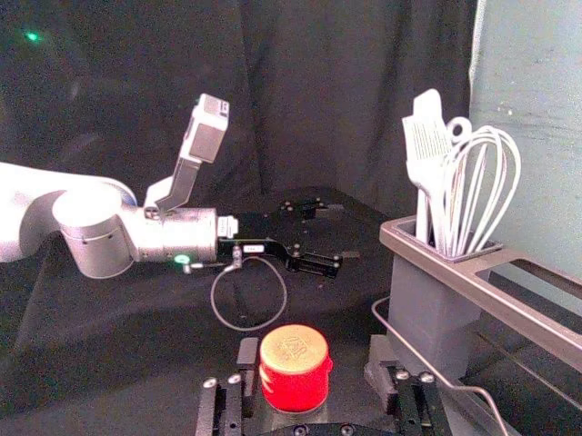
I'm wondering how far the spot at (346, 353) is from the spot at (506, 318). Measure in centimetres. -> The distance is about 21.3 centimetres.
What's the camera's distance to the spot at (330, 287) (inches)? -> Looks like 19.2 inches.
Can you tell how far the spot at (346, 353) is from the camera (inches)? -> Somewhere near 14.8 inches.
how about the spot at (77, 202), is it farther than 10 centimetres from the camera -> Yes.
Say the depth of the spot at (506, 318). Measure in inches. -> Close to 7.6 inches.
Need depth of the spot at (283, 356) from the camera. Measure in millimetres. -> I'd say 147 millimetres.
